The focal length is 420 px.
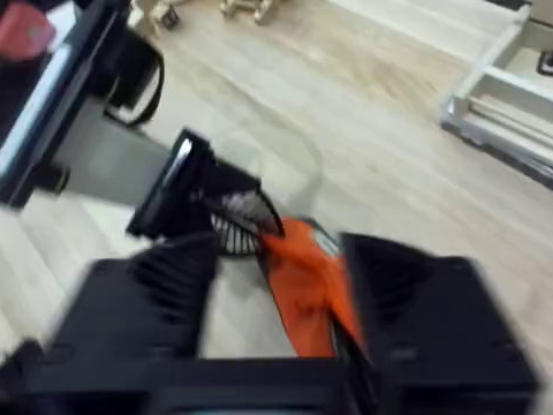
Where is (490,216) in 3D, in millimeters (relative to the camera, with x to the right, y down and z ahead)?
(216, 9, 424)

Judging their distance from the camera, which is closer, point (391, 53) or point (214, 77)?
point (391, 53)

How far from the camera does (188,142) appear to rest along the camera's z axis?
1.130ft

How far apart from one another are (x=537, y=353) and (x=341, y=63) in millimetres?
399

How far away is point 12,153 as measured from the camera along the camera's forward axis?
23.7cm

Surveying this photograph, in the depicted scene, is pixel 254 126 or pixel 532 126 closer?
pixel 532 126

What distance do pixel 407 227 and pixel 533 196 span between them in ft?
0.411

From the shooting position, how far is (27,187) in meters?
0.242

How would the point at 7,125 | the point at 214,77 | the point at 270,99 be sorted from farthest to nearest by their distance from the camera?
the point at 214,77 > the point at 270,99 > the point at 7,125

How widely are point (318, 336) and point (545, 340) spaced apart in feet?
0.656

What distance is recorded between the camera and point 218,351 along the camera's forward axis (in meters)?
0.463

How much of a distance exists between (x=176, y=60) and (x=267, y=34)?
0.508 feet

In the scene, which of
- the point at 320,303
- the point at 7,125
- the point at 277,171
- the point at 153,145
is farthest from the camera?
the point at 277,171

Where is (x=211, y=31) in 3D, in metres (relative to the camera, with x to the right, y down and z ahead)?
(-0.105, -0.284, 0.675)

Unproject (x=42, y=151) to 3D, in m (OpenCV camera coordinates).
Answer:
(-0.133, -0.032, 0.240)

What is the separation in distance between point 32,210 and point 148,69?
1.372 ft

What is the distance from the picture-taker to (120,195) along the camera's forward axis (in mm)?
320

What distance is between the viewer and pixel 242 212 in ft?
1.275

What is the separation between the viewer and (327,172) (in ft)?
1.652

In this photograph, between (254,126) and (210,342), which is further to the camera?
(254,126)

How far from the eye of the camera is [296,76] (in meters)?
0.578

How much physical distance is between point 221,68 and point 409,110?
0.290 metres

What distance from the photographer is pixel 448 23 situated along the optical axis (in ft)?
1.742
